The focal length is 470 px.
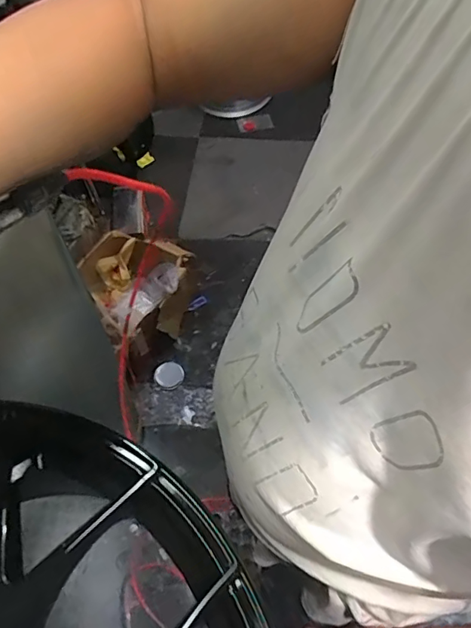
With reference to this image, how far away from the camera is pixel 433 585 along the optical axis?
312 mm

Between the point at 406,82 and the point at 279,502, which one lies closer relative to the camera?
the point at 406,82

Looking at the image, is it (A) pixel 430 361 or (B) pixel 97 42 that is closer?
(A) pixel 430 361

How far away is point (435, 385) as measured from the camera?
0.237m

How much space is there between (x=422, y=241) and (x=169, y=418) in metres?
1.380

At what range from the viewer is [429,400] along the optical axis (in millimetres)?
241

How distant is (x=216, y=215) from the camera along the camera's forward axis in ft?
6.239

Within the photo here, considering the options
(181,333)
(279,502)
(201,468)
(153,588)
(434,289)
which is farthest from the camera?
(181,333)

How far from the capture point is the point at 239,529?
1.300m

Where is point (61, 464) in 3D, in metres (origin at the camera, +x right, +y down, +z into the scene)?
(-0.154, 0.133, 0.419)

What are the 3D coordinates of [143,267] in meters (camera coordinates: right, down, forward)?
(-0.317, -0.159, 1.621)

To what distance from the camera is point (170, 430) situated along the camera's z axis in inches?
56.69

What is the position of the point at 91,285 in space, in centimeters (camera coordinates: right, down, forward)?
(-49.7, -9.8, 163.3)

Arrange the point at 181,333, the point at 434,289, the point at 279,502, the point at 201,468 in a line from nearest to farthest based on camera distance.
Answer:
1. the point at 434,289
2. the point at 279,502
3. the point at 201,468
4. the point at 181,333

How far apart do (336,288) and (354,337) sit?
30mm

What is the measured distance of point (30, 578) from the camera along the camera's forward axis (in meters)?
0.353

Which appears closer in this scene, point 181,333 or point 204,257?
point 181,333

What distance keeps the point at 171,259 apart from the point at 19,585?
133.7cm

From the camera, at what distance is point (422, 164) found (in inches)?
8.76

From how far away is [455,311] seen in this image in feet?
0.722

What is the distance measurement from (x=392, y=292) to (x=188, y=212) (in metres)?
1.695

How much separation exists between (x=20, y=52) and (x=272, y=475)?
12.70 inches

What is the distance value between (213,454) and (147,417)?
0.249 meters
